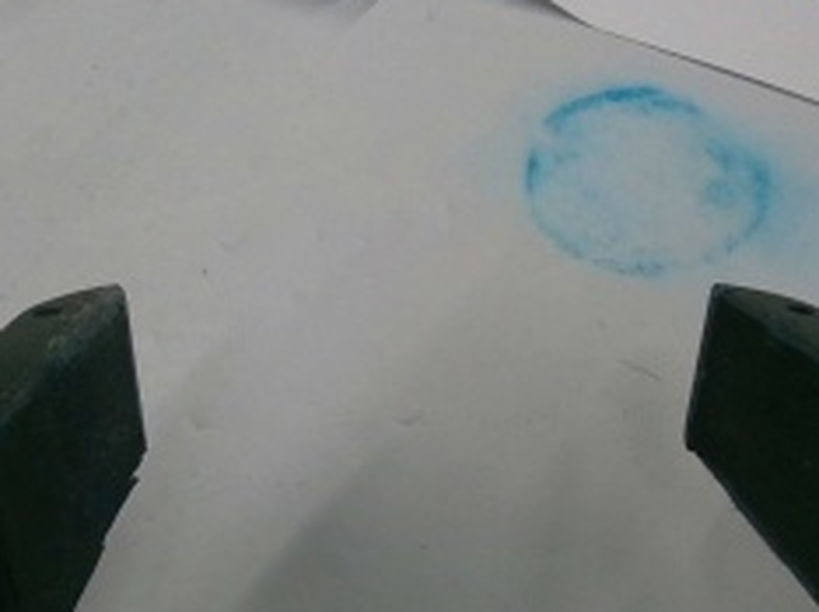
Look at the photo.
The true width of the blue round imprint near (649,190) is 46 millimeters.
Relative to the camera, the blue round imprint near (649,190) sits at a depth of 146 millimeters.
